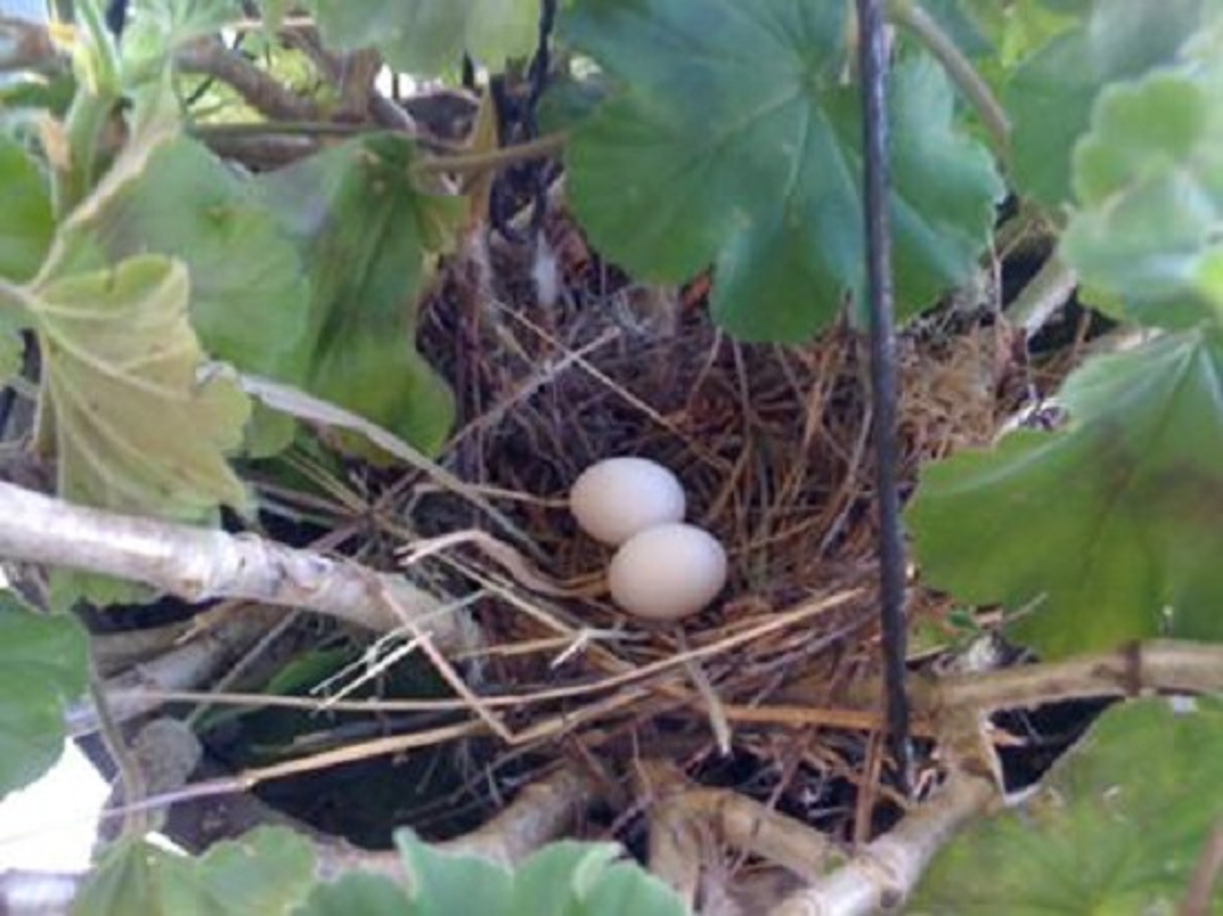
<question>Could you work out the distance between the sunlit leaf near column 370, row 281 and the bird nest near column 743, row 479? I need it in centimetres. Tell me briefly.</question>
<answer>About 12.3 cm.</answer>
<question>Identify whichever of the plant stem near column 496, row 156 and the geranium leaf near column 136, row 394 lies farther from the camera. Tell me briefly.</question>
<answer>the plant stem</answer>
<question>how wide the white egg near column 668, row 572 is? I need it in centimetres. Tell me briefly.</question>
<answer>Just about 2.2 cm.</answer>
<question>Tell me the distance between the camera and the bird nest near column 743, row 479. I need it in centimetres. Tell me briefly.</question>
<answer>Its depth is about 86.7 cm.</answer>
<question>Could you tell me the width of the bird nest near column 743, row 479? I need it in centimetres. Tell me briefly.</question>
<answer>Roughly 14.7 cm.</answer>
